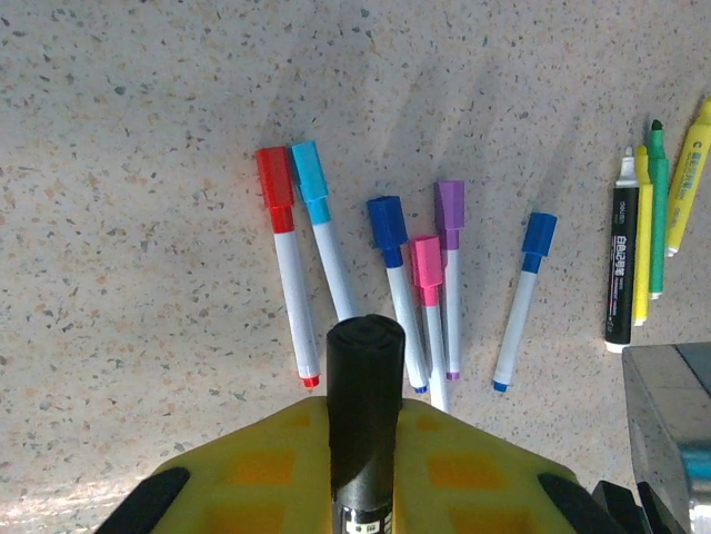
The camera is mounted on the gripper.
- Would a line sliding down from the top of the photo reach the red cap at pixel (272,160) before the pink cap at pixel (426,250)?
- Yes
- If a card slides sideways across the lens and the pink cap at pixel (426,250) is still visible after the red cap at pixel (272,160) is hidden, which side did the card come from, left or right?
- Left
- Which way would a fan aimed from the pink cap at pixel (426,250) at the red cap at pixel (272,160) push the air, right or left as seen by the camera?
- Left
